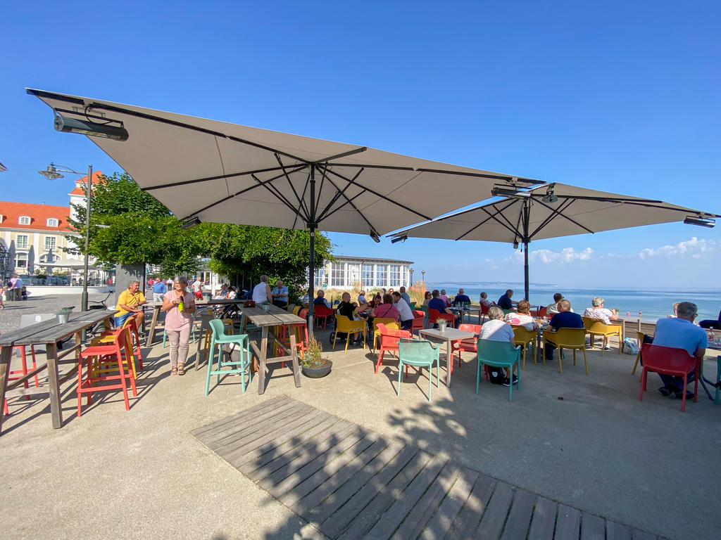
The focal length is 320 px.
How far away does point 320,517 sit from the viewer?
6.51 feet

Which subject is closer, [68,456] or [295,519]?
[295,519]

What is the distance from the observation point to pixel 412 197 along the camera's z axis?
524 centimetres

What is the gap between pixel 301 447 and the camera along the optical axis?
2768 mm

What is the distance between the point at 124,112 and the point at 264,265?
30.8ft

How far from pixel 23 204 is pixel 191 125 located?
7432 centimetres

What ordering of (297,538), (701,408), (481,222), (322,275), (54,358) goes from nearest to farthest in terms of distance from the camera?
(297,538) < (54,358) < (701,408) < (481,222) < (322,275)

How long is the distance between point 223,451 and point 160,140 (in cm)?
312

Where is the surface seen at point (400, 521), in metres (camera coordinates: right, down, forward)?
(0.24, 1.52, 1.95)

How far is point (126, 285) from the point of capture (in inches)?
352

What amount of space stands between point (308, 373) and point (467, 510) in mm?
2958

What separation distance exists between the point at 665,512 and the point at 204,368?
551cm

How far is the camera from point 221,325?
14.0ft

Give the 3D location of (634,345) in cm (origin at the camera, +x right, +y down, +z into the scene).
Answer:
(559, 154, 658)

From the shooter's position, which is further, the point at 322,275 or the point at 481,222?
the point at 322,275

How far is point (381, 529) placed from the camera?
6.22 ft

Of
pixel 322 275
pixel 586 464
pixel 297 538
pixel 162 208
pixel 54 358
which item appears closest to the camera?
pixel 297 538

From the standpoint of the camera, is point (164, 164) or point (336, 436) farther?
point (164, 164)

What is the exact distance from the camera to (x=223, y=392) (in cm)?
413

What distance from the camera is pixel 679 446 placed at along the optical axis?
289 centimetres

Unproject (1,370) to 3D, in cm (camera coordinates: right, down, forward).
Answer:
(-336, 95, 302)

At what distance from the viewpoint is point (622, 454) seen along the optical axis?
2748mm

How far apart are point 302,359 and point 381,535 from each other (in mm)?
3087
